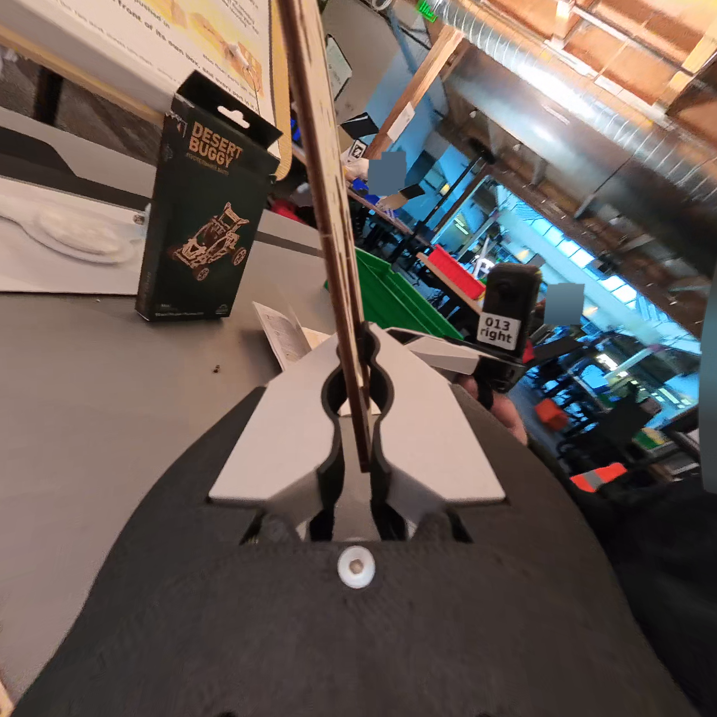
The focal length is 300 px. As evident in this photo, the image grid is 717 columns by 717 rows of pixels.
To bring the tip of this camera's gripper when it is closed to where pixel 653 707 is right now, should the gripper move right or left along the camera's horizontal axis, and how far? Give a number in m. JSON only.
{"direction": "right", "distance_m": 0.038}

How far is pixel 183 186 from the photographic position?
244mm

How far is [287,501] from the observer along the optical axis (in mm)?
64

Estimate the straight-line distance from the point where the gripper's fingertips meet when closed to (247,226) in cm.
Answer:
23.1

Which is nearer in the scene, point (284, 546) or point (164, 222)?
point (284, 546)

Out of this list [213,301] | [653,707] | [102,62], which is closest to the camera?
[653,707]

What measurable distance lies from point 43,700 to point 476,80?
544.1cm

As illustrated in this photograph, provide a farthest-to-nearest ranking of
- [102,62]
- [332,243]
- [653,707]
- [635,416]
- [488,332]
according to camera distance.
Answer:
1. [635,416]
2. [488,332]
3. [102,62]
4. [332,243]
5. [653,707]

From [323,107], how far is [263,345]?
31.7 centimetres

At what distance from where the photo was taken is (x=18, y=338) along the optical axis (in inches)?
8.21

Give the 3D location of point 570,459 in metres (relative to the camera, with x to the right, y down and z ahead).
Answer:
(1.657, 0.794, 2.356)

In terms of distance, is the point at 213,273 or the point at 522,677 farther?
the point at 213,273

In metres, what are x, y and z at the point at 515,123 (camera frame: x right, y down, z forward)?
(1.970, -2.937, 3.765)

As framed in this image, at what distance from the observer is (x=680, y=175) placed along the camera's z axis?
2.80m

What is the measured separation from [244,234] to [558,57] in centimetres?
443.1

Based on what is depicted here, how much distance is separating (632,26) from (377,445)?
4866mm

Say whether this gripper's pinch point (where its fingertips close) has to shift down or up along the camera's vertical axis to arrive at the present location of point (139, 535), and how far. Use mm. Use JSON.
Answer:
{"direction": "down", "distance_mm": 49}

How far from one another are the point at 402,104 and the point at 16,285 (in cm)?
509.2

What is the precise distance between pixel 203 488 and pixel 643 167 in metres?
4.84

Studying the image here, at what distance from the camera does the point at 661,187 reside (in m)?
3.17

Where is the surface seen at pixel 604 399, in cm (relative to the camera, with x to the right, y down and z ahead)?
(380.7, 64.0, 466.4)

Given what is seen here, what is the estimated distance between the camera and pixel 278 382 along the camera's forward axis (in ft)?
0.32

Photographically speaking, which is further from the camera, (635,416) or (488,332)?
(635,416)

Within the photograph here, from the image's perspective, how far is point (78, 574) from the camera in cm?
15.0

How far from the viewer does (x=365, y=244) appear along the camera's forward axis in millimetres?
4426

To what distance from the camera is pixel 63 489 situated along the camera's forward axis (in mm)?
169

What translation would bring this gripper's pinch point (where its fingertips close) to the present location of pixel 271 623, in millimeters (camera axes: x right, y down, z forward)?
(-13, 54, -108)
